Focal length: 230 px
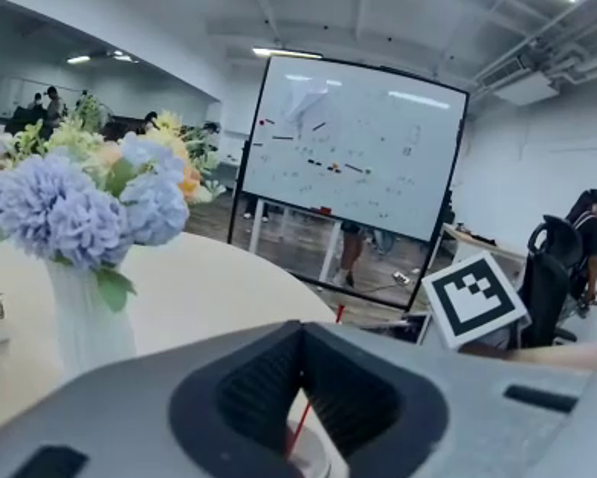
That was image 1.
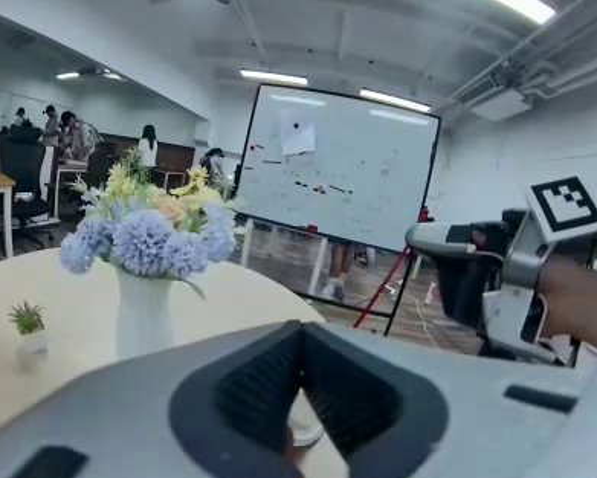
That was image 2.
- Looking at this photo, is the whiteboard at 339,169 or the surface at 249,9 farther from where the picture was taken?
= surface at 249,9
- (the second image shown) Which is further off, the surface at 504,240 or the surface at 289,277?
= surface at 289,277
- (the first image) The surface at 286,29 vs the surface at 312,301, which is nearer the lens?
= surface at 312,301
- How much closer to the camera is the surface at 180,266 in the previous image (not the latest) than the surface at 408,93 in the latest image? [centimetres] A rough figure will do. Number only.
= 253
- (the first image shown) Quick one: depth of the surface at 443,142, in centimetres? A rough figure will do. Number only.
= 102
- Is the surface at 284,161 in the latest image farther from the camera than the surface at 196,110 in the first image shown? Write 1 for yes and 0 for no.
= 0
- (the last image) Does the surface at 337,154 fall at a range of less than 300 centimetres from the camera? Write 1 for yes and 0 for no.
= 1
